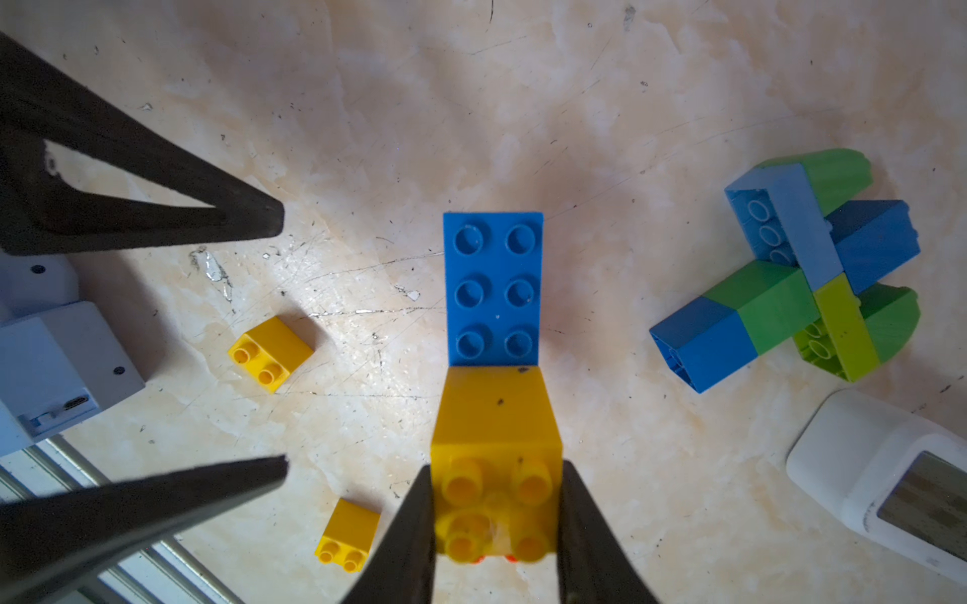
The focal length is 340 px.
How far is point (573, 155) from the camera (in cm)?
19.5
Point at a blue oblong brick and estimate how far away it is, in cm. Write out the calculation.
Position in the image: (492, 288)
Edges: (493, 213), (493, 366)
Apparent size = 366 - 213 = 153 px
Physical size ~ 4.7 cm
Distance from the camera = focal length * physical size / apparent size = 340 * 4.7 / 153 = 10.4 cm
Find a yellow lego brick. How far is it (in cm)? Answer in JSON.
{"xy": [497, 419], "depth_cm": 8.8}
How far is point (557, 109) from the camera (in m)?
0.189
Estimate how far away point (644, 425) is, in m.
0.236
